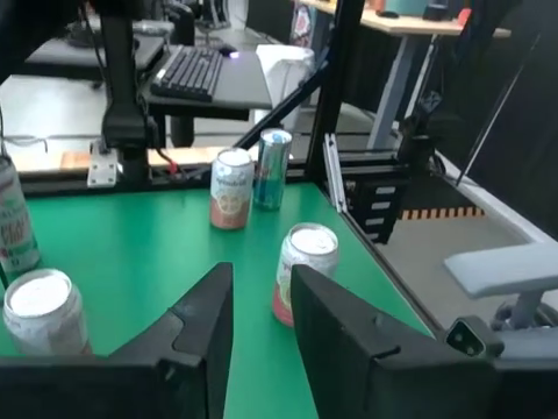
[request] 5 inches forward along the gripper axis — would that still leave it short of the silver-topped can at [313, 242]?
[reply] Yep
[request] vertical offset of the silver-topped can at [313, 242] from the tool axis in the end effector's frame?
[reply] Down 4.6 inches
